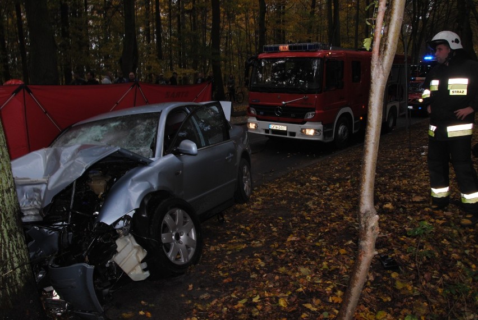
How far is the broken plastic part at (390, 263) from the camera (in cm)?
394.3
